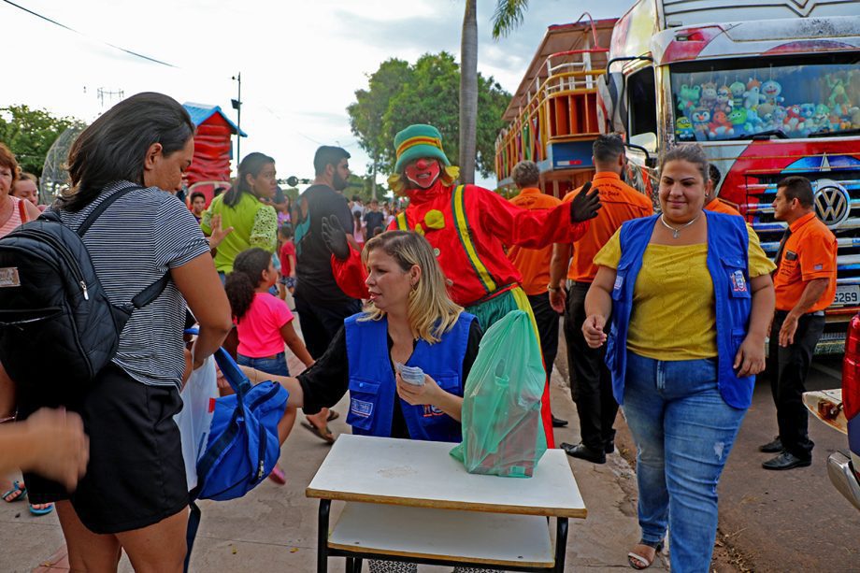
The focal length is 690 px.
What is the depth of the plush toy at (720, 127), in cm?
621.5
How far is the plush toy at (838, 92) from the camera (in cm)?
624.2
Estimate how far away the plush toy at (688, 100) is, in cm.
628.1
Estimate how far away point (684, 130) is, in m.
6.250
